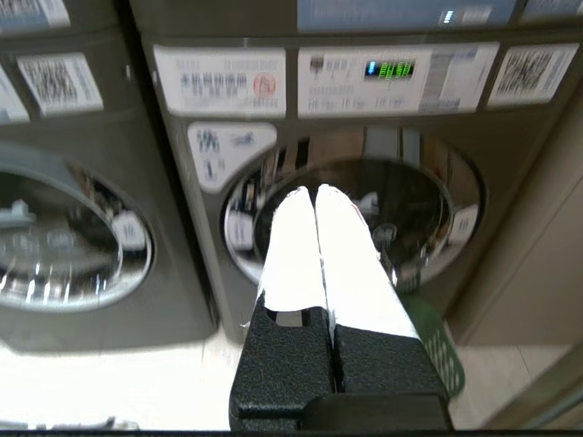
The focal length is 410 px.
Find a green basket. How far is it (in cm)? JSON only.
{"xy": [426, 319], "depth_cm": 102.1}
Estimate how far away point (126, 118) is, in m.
0.679
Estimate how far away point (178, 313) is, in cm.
113.3
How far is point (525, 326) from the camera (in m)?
1.142
